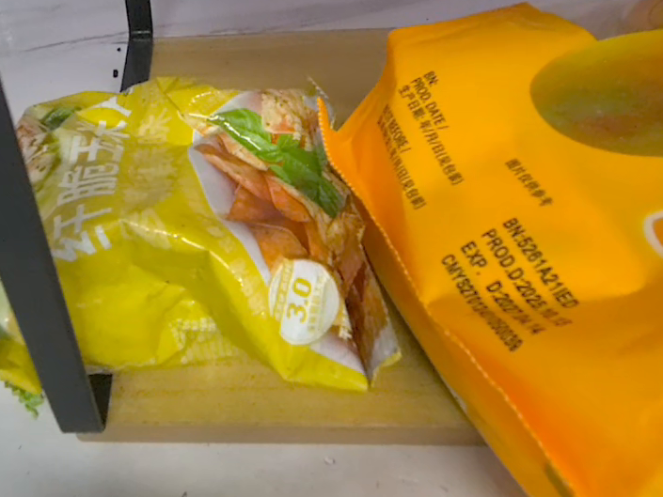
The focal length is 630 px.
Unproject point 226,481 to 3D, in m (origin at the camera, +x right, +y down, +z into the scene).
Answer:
(-0.032, 0.063, 0.184)

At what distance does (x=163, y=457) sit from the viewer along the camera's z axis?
0.185 m

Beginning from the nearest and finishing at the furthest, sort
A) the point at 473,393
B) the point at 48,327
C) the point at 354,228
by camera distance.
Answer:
the point at 48,327
the point at 473,393
the point at 354,228

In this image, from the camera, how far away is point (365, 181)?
18.4 centimetres

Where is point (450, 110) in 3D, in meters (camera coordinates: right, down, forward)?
(0.030, -0.036, 0.184)

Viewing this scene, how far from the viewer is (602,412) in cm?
13.6

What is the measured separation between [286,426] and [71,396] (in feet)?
0.210

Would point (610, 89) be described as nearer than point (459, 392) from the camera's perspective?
No

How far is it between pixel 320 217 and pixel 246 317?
0.043m

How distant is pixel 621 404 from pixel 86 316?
0.116 m

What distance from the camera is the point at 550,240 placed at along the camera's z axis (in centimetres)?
16.5

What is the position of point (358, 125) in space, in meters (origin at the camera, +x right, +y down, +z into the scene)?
(0.006, -0.034, 0.193)

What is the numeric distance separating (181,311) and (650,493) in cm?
10.2

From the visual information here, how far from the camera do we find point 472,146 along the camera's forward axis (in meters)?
0.181

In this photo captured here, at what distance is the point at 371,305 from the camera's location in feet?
0.536

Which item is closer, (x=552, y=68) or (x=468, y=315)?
(x=468, y=315)

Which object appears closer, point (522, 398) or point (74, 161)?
point (522, 398)

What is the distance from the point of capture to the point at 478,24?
19.7cm

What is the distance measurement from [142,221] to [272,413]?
2.75 inches

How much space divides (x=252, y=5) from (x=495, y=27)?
20.5 cm

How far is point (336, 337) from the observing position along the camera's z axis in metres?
0.157

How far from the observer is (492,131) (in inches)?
7.16

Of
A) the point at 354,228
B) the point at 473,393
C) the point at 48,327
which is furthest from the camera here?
the point at 354,228
